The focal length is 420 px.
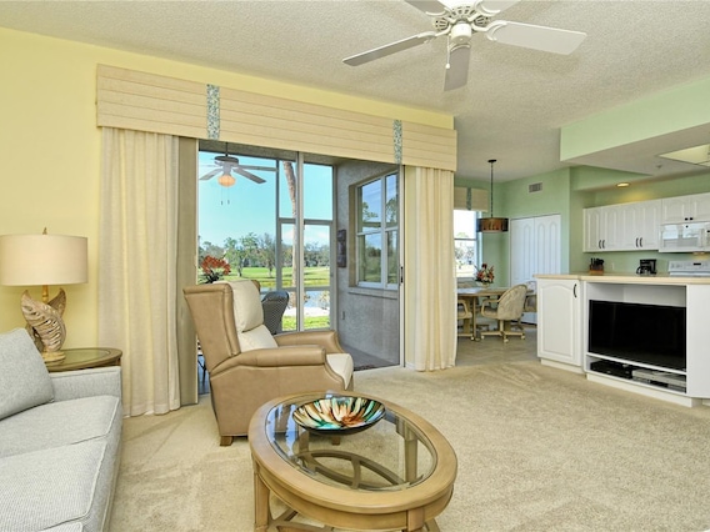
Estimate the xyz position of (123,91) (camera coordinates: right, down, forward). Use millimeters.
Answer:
(-1713, -1292, 3202)

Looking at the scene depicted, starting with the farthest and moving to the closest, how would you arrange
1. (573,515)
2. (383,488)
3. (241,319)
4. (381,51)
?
(241,319), (381,51), (573,515), (383,488)

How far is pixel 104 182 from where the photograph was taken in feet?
10.4

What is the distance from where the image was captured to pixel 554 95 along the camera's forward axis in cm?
388

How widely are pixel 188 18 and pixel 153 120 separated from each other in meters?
0.84

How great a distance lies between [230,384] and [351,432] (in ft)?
3.86

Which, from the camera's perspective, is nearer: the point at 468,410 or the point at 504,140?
the point at 468,410

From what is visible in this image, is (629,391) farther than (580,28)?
Yes

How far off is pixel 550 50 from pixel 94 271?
3.41 metres

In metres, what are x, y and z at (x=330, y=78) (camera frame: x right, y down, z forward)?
(-0.21, -1.63, 3.68)

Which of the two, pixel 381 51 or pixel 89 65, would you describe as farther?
pixel 89 65

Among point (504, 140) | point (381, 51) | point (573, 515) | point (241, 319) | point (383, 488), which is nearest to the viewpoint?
point (383, 488)

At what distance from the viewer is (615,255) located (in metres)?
6.82

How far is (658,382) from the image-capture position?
346 centimetres

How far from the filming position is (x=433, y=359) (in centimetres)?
445

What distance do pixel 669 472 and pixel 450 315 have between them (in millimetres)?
2569

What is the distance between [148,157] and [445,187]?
9.47 feet

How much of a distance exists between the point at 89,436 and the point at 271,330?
87.7 inches

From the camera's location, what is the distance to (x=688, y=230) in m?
5.53

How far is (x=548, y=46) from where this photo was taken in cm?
233

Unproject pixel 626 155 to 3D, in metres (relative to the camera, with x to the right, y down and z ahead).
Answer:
(2.99, -1.22, 4.51)

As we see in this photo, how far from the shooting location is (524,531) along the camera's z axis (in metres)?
1.71

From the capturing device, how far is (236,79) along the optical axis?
3.64m
